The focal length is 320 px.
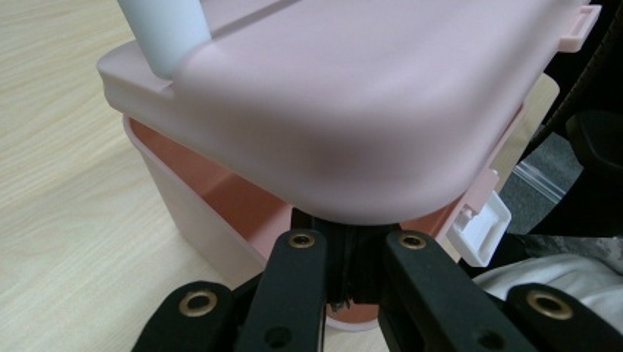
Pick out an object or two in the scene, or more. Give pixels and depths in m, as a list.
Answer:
- pink lid [353,103]: 0.064 m

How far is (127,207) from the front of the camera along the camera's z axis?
256 mm

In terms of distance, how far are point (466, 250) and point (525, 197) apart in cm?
130.9

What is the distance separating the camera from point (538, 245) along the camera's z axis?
34.6 cm

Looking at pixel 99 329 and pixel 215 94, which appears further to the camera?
pixel 99 329

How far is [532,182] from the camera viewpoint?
129.2 cm

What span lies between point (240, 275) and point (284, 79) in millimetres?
139

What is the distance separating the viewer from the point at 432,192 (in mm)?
75

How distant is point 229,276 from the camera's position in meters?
0.21

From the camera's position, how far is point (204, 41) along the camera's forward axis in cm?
8.4

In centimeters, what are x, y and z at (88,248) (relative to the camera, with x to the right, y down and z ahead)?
(-16.5, 5.4, 23.4)

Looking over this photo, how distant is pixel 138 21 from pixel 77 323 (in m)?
0.22

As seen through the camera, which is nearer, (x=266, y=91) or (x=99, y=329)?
(x=266, y=91)

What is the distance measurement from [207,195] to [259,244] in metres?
0.06

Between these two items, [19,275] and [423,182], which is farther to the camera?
[19,275]

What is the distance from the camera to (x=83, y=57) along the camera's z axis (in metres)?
0.33

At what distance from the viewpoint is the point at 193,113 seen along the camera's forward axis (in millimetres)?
86

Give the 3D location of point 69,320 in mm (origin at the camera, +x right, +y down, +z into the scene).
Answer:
(-160, 96, 209)
